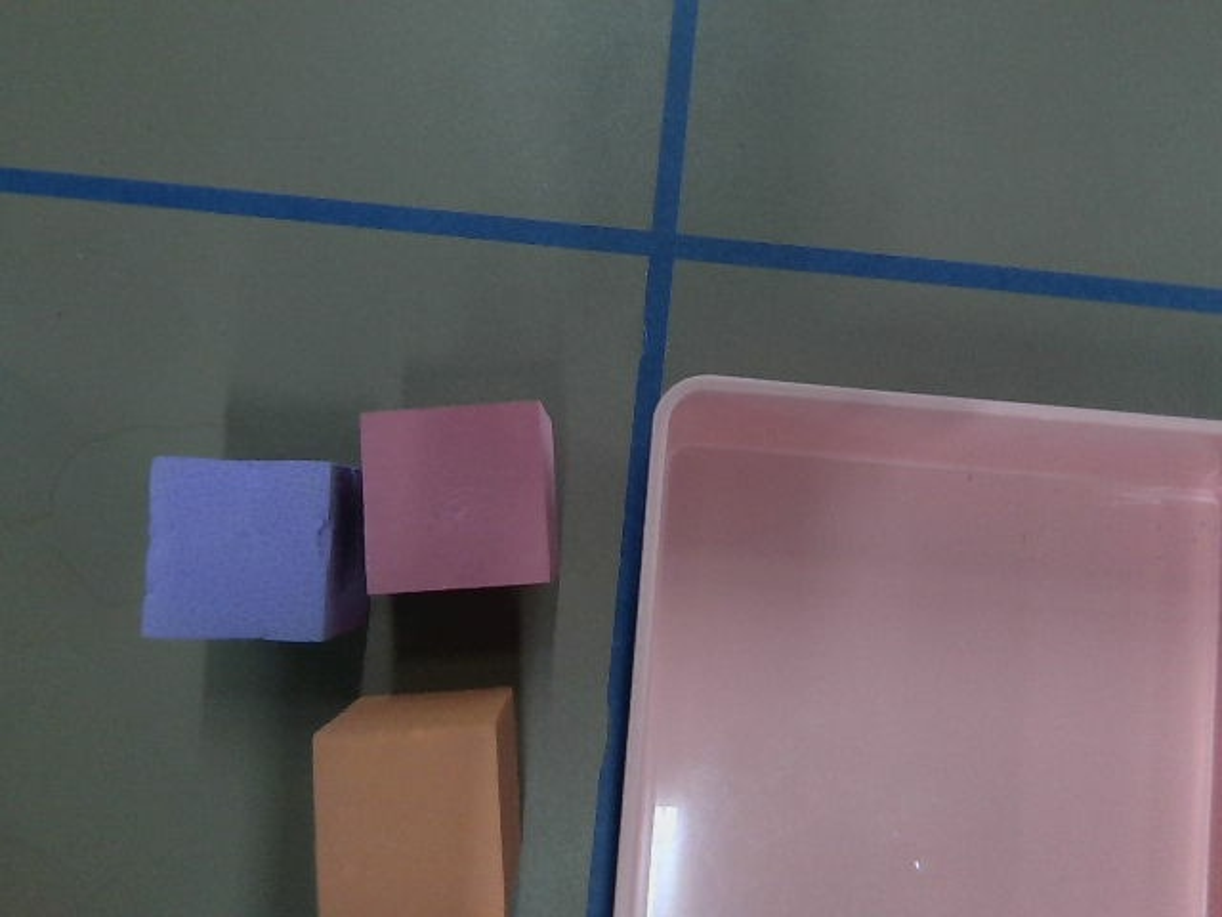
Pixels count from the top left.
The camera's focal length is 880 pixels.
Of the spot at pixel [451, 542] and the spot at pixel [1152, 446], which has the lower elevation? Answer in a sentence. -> The spot at pixel [1152, 446] is lower.
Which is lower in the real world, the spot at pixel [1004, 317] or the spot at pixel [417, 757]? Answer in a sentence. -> The spot at pixel [1004, 317] is lower.
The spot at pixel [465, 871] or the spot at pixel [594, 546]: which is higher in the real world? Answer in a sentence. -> It's the spot at pixel [465, 871].
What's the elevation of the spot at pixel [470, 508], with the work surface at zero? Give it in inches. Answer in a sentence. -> Its height is 2.5 inches.
